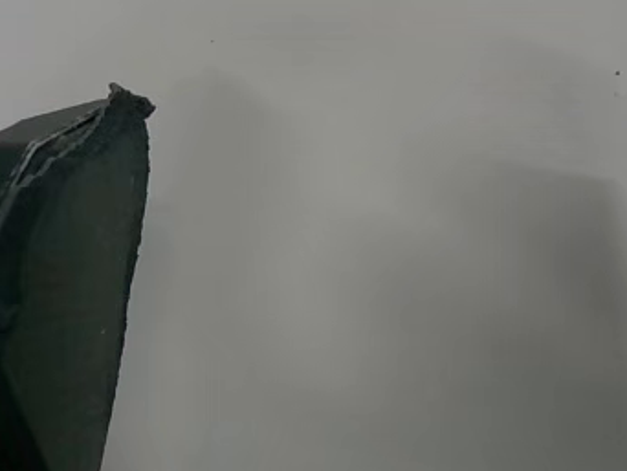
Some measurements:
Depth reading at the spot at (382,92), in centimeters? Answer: 11.9 cm
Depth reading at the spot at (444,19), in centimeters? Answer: 12.1 cm
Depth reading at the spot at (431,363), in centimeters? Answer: 10.2 cm
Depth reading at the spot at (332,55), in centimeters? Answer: 12.3 cm
